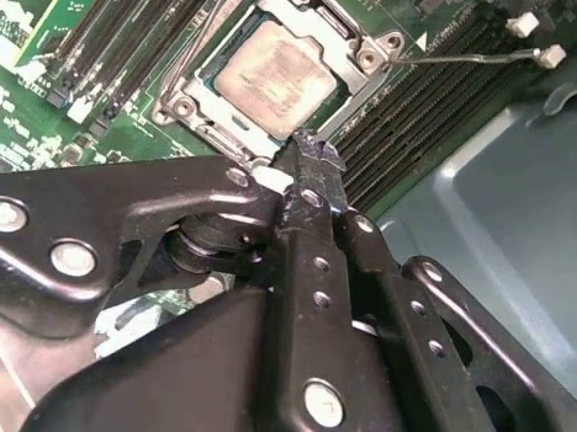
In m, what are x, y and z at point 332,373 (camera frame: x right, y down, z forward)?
(0.006, 0.022, 0.069)

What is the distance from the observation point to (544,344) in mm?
156

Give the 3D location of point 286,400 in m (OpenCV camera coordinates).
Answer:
(0.000, 0.023, 0.061)

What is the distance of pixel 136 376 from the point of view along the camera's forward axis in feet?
0.202

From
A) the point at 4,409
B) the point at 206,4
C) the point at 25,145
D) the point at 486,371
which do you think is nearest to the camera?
the point at 4,409

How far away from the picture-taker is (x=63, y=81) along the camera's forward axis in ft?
0.657

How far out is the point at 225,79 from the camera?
208 millimetres

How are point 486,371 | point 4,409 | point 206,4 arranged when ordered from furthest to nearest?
point 206,4, point 486,371, point 4,409

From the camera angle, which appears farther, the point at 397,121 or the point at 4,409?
the point at 397,121

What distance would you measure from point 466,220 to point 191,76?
0.135 meters

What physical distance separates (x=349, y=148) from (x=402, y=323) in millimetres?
157

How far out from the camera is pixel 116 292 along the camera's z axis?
9.3cm

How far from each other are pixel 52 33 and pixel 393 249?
0.176 meters

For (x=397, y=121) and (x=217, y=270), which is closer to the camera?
(x=217, y=270)

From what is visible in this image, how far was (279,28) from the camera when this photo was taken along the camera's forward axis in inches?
7.84

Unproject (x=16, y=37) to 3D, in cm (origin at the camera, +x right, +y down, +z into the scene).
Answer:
(-11.6, -7.6, 20.0)

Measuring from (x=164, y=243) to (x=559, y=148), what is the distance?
170 millimetres

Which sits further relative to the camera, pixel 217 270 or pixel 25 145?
pixel 25 145

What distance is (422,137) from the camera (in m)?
0.236

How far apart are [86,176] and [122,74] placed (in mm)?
142

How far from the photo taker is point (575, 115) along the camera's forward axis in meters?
0.203

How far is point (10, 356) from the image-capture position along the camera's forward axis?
0.063 meters

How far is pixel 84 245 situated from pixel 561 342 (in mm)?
144
